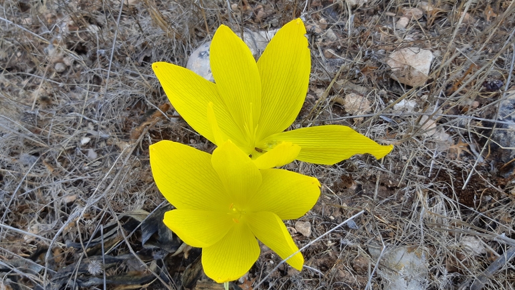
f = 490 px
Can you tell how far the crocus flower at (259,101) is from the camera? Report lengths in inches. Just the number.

7.7

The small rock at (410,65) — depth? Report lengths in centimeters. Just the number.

27.0

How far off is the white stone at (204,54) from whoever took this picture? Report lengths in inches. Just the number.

10.7

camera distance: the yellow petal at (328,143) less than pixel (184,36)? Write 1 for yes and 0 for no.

1

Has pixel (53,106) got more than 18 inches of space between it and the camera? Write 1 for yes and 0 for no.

0

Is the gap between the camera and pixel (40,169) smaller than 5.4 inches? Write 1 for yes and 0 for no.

0

